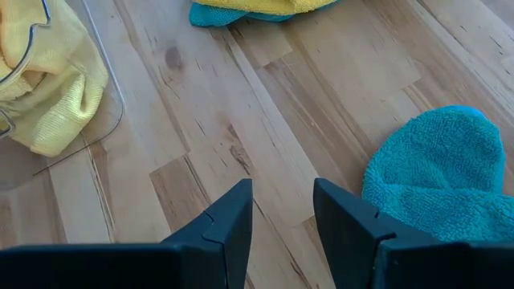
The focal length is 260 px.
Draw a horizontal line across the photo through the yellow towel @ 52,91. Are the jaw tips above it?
no

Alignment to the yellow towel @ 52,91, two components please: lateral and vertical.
left: 21.2 centimeters / up: 1.7 centimeters

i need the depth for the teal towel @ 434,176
20.4 centimeters

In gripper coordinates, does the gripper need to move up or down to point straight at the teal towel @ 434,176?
down

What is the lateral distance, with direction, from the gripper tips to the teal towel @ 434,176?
right: 12.6 centimeters

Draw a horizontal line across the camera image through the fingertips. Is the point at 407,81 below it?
no

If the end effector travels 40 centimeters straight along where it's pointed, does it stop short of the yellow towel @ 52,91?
no

